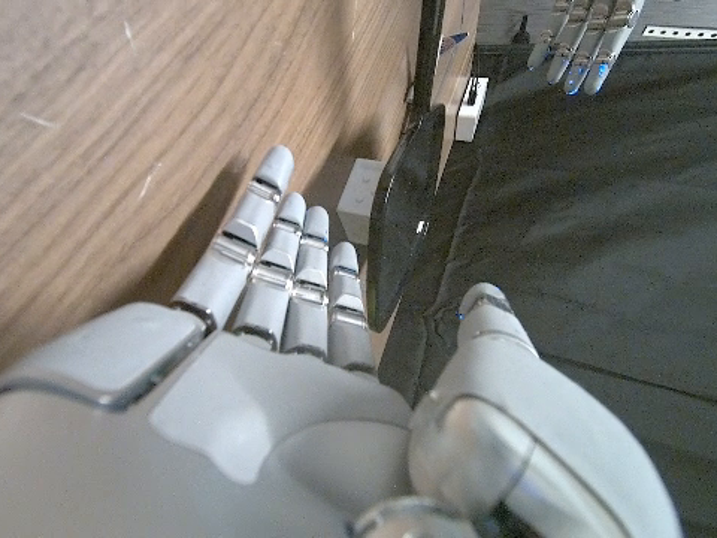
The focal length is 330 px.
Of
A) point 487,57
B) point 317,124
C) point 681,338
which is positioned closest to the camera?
point 317,124

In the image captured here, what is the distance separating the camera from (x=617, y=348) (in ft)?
1.950

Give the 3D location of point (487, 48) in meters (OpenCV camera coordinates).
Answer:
(0.370, -0.589, 1.012)

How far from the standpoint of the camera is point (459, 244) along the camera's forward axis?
28.61 inches

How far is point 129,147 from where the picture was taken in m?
0.113

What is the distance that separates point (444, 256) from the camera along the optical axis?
720mm

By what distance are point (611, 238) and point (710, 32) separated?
1593mm

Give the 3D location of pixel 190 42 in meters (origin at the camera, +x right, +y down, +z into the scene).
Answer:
(-0.066, -0.081, 0.127)

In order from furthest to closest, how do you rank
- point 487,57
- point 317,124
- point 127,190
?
point 487,57, point 317,124, point 127,190

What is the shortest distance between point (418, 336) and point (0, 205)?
2.028 ft

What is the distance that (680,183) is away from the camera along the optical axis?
27.88 inches

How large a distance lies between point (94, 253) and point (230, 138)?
0.078 m

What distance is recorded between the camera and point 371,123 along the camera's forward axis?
1.056 feet

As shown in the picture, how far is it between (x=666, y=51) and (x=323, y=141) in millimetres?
1051

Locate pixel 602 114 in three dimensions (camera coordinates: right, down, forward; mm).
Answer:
(560, -328, 819)

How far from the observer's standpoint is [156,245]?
0.430ft

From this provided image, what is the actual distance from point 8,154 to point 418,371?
1.996 ft

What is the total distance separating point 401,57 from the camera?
359 mm

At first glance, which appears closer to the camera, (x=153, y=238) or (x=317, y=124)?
(x=153, y=238)

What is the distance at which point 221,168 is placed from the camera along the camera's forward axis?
15.6cm

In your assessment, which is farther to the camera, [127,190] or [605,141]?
[605,141]

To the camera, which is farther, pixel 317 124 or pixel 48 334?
pixel 317 124

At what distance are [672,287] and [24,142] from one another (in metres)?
0.844
